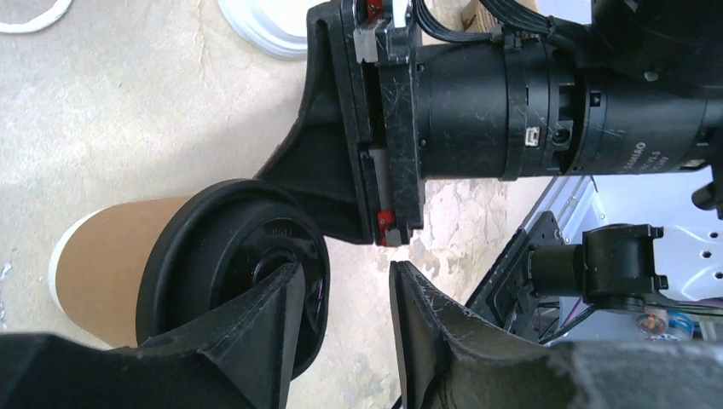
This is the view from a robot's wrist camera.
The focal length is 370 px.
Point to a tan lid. There isn't a tan lid in this view.
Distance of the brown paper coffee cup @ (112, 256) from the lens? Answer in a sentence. The range from the camera to the brown paper coffee cup @ (112, 256) is 14.3 centimeters.
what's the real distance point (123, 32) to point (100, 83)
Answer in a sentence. The real-world distance between point (123, 32) and point (100, 83) is approximately 3.6 centimeters.
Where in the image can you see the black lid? (212, 246)
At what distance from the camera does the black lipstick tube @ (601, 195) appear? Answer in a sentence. No black lipstick tube in view, so I can't say.
